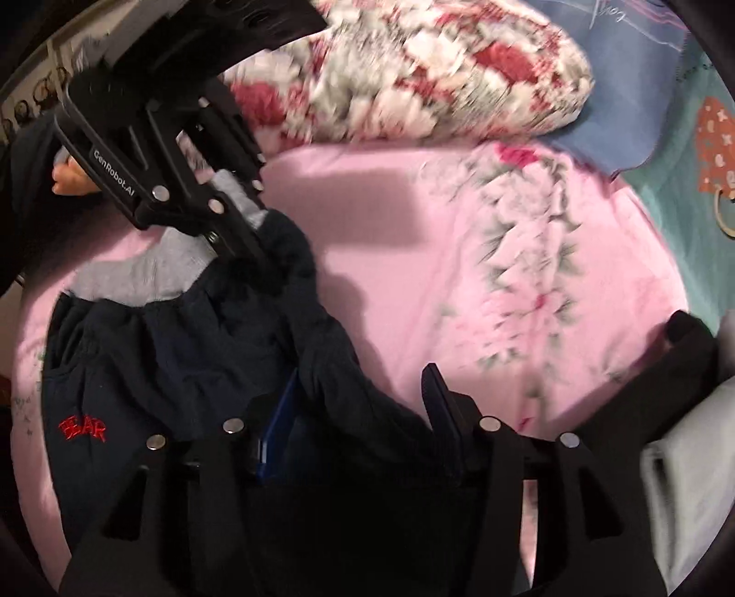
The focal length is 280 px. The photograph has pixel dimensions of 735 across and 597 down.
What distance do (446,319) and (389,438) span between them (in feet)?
0.298

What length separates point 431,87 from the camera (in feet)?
0.683

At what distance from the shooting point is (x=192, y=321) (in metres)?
0.148

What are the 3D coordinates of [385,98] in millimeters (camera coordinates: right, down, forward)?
(19, -186, 212)

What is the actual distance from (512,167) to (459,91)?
0.101m

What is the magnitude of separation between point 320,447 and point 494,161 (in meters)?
0.304

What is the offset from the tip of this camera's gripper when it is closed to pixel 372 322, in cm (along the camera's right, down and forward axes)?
(0.4, -2.2, 5.1)

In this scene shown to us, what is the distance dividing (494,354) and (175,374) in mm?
200

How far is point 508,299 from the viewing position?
19.0cm

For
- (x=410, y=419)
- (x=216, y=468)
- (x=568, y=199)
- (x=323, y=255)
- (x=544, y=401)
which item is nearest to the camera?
(x=216, y=468)

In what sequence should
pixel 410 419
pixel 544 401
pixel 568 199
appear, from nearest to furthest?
1. pixel 410 419
2. pixel 544 401
3. pixel 568 199

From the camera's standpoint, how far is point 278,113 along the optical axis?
206 mm

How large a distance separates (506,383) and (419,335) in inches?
2.67

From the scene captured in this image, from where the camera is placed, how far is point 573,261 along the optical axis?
204 mm

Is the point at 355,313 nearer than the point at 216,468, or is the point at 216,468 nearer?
the point at 216,468

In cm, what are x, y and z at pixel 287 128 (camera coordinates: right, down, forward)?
(-7.1, -15.9, 22.0)

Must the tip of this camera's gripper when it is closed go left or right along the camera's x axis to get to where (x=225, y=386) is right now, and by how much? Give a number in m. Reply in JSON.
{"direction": "left", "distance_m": 0.078}

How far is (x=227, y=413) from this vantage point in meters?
0.137

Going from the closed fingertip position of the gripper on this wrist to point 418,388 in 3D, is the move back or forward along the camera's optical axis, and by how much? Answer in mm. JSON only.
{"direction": "forward", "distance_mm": 32}

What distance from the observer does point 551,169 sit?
254mm

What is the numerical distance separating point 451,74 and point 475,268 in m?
0.195

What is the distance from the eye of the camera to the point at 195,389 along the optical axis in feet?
0.438

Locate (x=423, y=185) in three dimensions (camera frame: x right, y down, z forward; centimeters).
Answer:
(5.4, -10.4, 23.7)

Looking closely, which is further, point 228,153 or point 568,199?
point 568,199

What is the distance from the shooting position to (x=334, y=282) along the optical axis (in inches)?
7.54

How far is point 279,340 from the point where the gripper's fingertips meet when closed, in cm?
4.9

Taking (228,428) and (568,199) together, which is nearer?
(228,428)
